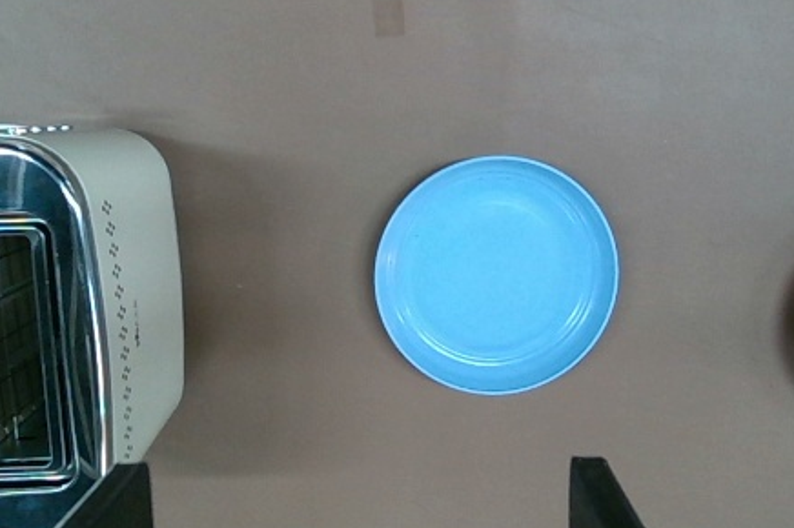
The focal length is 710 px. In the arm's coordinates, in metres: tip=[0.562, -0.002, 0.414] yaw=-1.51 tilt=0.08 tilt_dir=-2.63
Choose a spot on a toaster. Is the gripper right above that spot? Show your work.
Toaster: at (50, 224)
Spot straight below the gripper: (381, 202)
Gap right in the image ≈ -0.183 m
Gap up in the image ≈ 0.020 m (as if seen from straight overhead; perspective puts the point's pixel below the landing spot)
Image right, in the arm's axes = (cos(yaw), sin(yaw)) = (cos(-1.51), sin(-1.51)) = (0.061, -0.998)
Image up, in the arm's axes = (-sin(yaw), cos(yaw)) = (0.998, 0.061)
Move = gap right × image right + gap up × image up = -0.183 × (0.061, -0.998) + 0.020 × (0.998, 0.061) = (0.009, 0.184) m
Goal = tip + move = (0.562, -0.002) + (0.009, 0.184) = (0.571, 0.182) m
Distance to move = √(0.009² + 0.184²) = 0.184 m
Lined up (within 0.02 m)? 0.184 ≥ 0.02, so no
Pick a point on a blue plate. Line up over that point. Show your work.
Blue plate: at (499, 257)
Spot straight below the gripper: (381, 202)
Gap right in the image ≈ 0.096 m
Gap up in the image ≈ -0.047 m
Image right, in the arm's axes = (cos(yaw), sin(yaw)) = (cos(-1.51), sin(-1.51)) = (0.061, -0.998)
Image up, in the arm's axes = (-sin(yaw), cos(yaw)) = (0.998, 0.061)
Move = gap right × image right + gap up × image up = 0.096 × (0.061, -0.998) + (-0.047) × (0.998, 0.061) = (-0.041, -0.099) m
Goal = tip + move = (0.562, -0.002) + (-0.041, -0.099) = (0.521, -0.101) m
Distance to move = √((-0.041)² + (-0.099)²) = 0.107 m
Lined up to begin with (within 0.02 m)? 0.107 ≥ 0.02, so no
